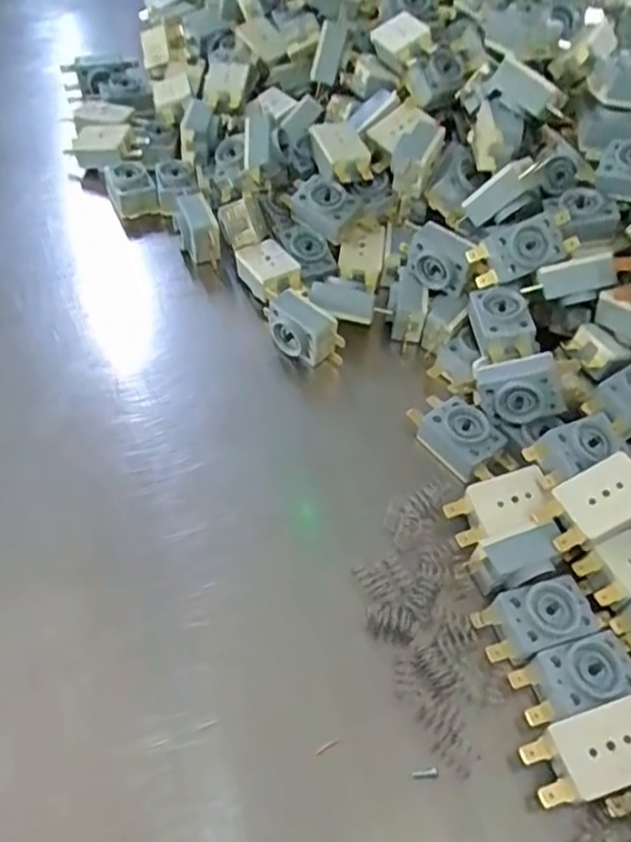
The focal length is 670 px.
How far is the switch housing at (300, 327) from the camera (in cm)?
37.8
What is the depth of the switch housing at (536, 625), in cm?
28.2
